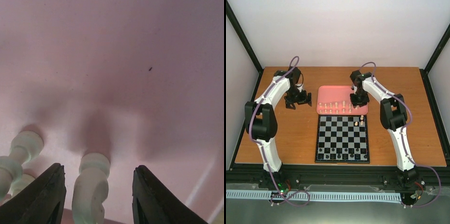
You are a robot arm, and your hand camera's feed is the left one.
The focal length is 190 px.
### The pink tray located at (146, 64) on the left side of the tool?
no

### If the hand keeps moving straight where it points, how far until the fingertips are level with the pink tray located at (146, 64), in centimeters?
1.3

